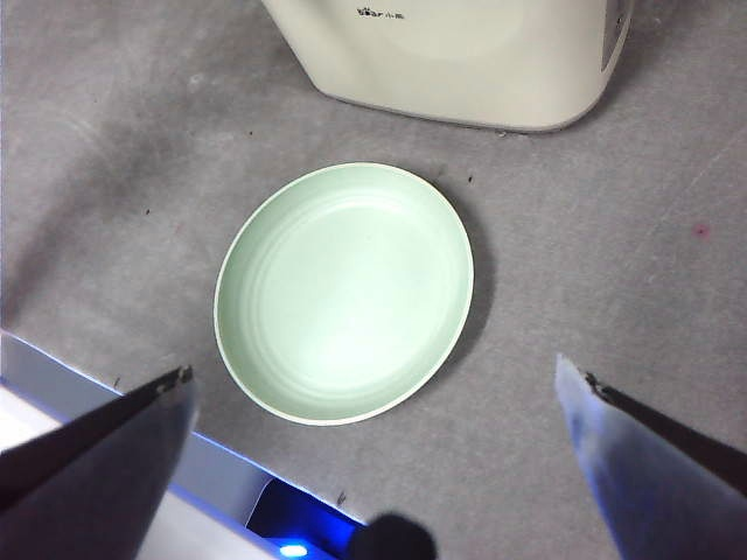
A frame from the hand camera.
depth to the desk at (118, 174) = 51 cm
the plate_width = 20 cm
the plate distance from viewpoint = 39 cm
